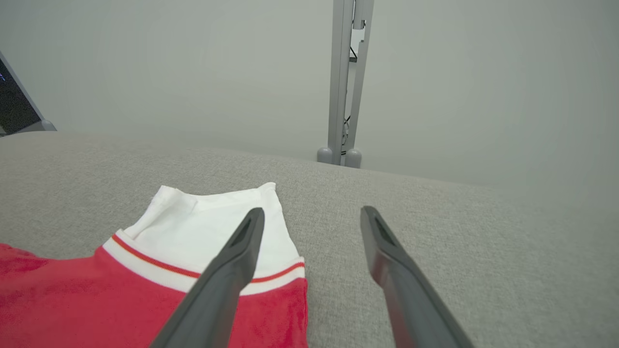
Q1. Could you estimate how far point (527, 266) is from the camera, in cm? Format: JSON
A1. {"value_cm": 17.7}

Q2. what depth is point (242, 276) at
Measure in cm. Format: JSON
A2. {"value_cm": 8.3}

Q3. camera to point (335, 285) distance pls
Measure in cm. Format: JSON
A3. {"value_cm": 16.8}

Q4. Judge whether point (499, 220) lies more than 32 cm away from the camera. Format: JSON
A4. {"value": false}

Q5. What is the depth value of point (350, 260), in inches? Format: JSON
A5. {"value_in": 7.3}

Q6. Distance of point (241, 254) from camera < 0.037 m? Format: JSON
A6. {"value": false}

